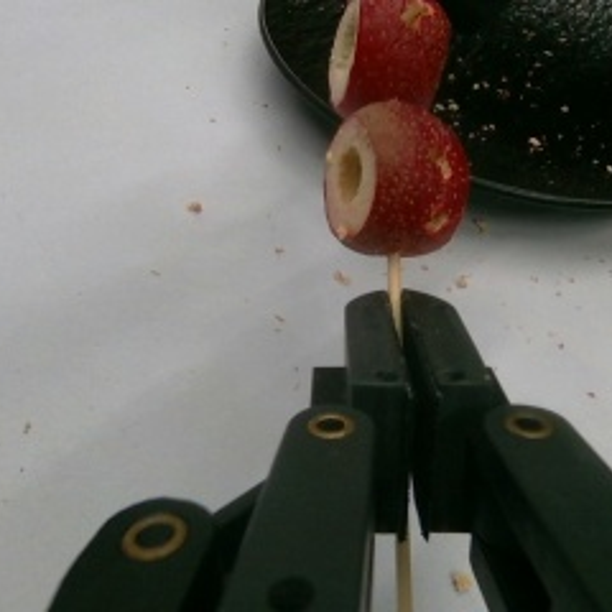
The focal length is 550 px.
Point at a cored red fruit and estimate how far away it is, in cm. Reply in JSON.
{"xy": [399, 184], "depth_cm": 8.2}
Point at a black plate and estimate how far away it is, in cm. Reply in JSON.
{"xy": [592, 105], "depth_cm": 23.6}
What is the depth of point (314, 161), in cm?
20.3
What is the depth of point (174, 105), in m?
0.213
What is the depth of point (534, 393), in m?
0.155
